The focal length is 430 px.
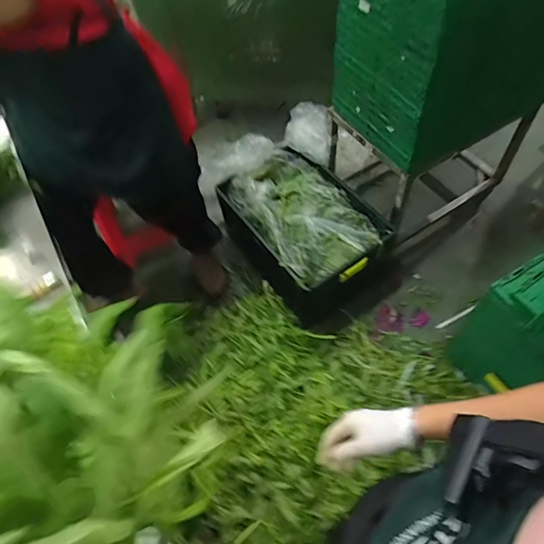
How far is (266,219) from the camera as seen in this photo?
1.501 metres

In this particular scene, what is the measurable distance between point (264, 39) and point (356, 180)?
2.401 feet

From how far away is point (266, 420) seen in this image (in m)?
1.081

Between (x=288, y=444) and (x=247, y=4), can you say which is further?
(x=247, y=4)

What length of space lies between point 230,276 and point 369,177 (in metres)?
0.817

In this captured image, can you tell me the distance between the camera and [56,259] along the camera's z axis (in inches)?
33.77

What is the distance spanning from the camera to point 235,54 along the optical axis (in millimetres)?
1881

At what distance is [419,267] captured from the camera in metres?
1.711

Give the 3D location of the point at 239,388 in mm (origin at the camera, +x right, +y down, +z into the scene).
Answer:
(-85, 300, 1117)

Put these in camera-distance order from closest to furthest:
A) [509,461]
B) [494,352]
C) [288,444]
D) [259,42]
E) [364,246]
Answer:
1. [509,461]
2. [288,444]
3. [494,352]
4. [364,246]
5. [259,42]

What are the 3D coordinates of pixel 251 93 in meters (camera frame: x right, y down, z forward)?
(-0.100, -0.850, 2.054)

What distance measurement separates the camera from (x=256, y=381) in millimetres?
1121

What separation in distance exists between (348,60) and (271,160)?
52.1cm

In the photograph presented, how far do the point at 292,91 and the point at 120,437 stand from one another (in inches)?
73.77

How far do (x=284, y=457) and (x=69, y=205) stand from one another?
87.4cm

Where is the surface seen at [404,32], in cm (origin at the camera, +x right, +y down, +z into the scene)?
(31.6, -57.1, 103.1)

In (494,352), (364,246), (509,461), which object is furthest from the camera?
(364,246)

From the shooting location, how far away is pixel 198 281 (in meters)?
1.679

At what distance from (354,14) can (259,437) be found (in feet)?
3.685

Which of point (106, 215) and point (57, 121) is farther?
point (106, 215)

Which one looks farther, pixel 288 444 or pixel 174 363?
pixel 174 363

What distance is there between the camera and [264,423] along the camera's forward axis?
1.078 meters

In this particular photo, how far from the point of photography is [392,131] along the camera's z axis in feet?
4.072
